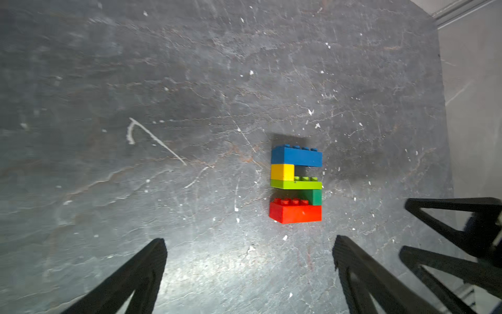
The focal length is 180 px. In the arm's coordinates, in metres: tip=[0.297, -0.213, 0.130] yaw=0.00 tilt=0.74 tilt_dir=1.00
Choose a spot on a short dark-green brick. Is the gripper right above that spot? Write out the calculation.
Short dark-green brick: at (313, 196)
Spot straight below the gripper: (204, 211)
Gap right in the picture ≈ 0.135 m
Gap up in the picture ≈ 0.013 m
Picture right, in the arm's axes = (cos(yaw), sin(yaw)) = (cos(0.00), sin(0.00)) = (1.000, 0.000)
Picture up, in the arm's axes = (-sin(yaw), cos(yaw)) = (0.000, 1.000)
Move = gap right × picture right + gap up × picture up = 0.135 × (1.000, 0.000) + 0.013 × (0.000, 1.000) = (0.135, 0.013) m
Goal = tip + move = (0.297, -0.213) + (0.135, 0.013) = (0.432, -0.200) m
Distance to move = √(0.135² + 0.013²) = 0.136 m
Lined up (within 0.02 m)? 0.136 ≥ 0.02, so no
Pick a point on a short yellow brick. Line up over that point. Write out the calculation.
Short yellow brick: at (282, 171)
Spot straight below the gripper: (204, 211)
Gap right in the picture ≈ 0.088 m
Gap up in the picture ≈ 0.042 m
Picture right, in the arm's axes = (cos(yaw), sin(yaw)) = (cos(0.00), sin(0.00)) = (1.000, 0.000)
Picture up, in the arm's axes = (-sin(yaw), cos(yaw)) = (0.000, 1.000)
Move = gap right × picture right + gap up × picture up = 0.088 × (1.000, 0.000) + 0.042 × (0.000, 1.000) = (0.088, 0.042) m
Goal = tip + move = (0.297, -0.213) + (0.088, 0.042) = (0.385, -0.171) m
Distance to move = √(0.088² + 0.042²) = 0.098 m
Lined up already (within 0.02 m)? 0.098 ≥ 0.02, so no
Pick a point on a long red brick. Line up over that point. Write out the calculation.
Long red brick: at (295, 213)
Spot straight below the gripper: (204, 211)
Gap right in the picture ≈ 0.105 m
Gap up in the picture ≈ -0.006 m
Picture right, in the arm's axes = (cos(yaw), sin(yaw)) = (cos(0.00), sin(0.00)) = (1.000, 0.000)
Picture up, in the arm's axes = (-sin(yaw), cos(yaw)) = (0.000, 1.000)
Move = gap right × picture right + gap up × picture up = 0.105 × (1.000, 0.000) + (-0.006) × (0.000, 1.000) = (0.105, -0.006) m
Goal = tip + move = (0.297, -0.213) + (0.105, -0.006) = (0.402, -0.219) m
Distance to move = √(0.105² + (-0.006)²) = 0.105 m
Lined up already (within 0.02 m)? 0.105 ≥ 0.02, so no
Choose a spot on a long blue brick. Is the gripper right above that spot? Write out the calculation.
Long blue brick: at (296, 157)
Spot straight below the gripper: (204, 211)
Gap right in the picture ≈ 0.107 m
Gap up in the picture ≈ 0.059 m
Picture right, in the arm's axes = (cos(yaw), sin(yaw)) = (cos(0.00), sin(0.00)) = (1.000, 0.000)
Picture up, in the arm's axes = (-sin(yaw), cos(yaw)) = (0.000, 1.000)
Move = gap right × picture right + gap up × picture up = 0.107 × (1.000, 0.000) + 0.059 × (0.000, 1.000) = (0.107, 0.059) m
Goal = tip + move = (0.297, -0.213) + (0.107, 0.059) = (0.404, -0.154) m
Distance to move = √(0.107² + 0.059²) = 0.122 m
Lined up (within 0.02 m)? 0.122 ≥ 0.02, so no
